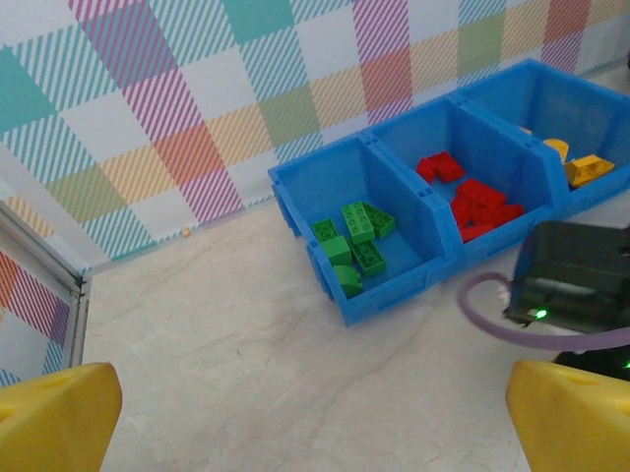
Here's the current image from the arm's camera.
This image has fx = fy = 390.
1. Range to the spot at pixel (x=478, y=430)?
38.0 centimetres.
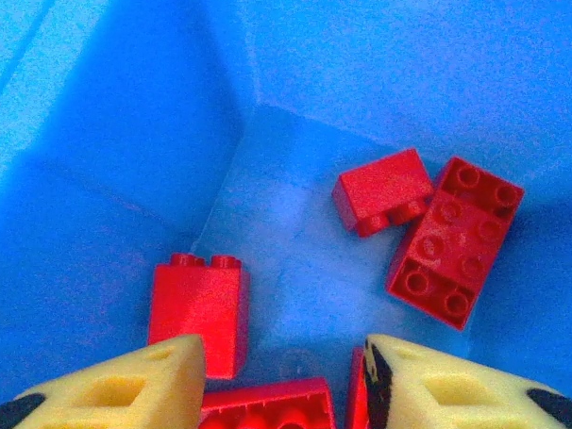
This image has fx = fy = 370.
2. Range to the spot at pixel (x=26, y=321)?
7.9 centimetres.
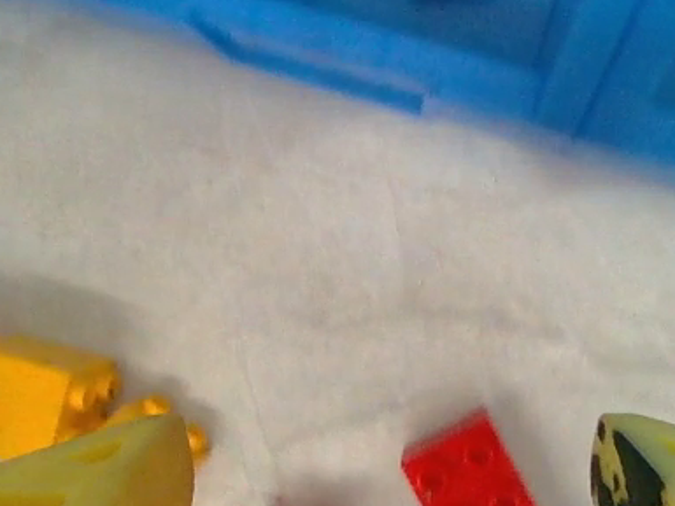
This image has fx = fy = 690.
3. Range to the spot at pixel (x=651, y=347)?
22.7 centimetres.
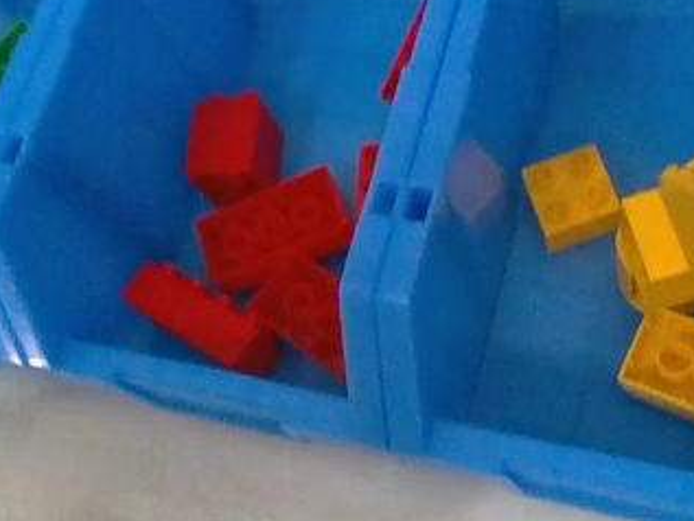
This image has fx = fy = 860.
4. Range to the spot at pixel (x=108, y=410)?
39.0 centimetres.
